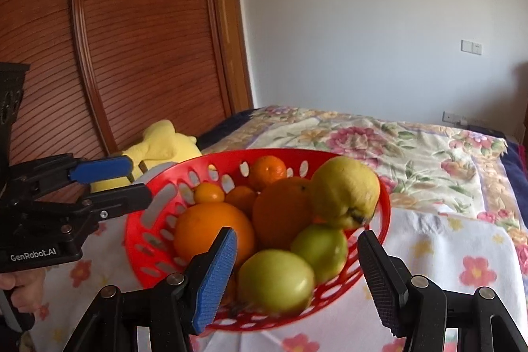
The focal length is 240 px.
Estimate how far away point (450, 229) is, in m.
0.269
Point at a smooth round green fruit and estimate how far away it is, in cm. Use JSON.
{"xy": [275, 280], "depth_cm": 14.3}
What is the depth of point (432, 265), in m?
0.230
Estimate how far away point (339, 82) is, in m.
1.933
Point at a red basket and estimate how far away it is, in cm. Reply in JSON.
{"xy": [152, 257], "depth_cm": 18.8}
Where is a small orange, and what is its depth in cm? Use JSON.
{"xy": [267, 169], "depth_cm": 27.6}
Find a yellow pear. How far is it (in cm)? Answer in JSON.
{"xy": [343, 187], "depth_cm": 17.8}
